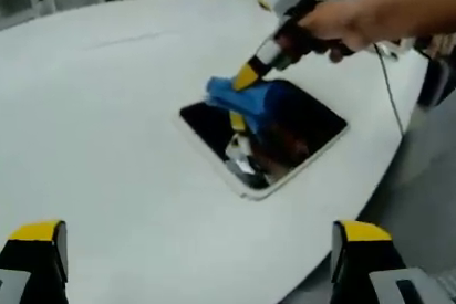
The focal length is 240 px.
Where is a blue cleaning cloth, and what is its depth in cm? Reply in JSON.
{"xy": [255, 103], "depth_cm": 31.7}
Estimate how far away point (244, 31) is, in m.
0.667
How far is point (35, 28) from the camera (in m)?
0.711
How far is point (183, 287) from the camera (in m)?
0.151
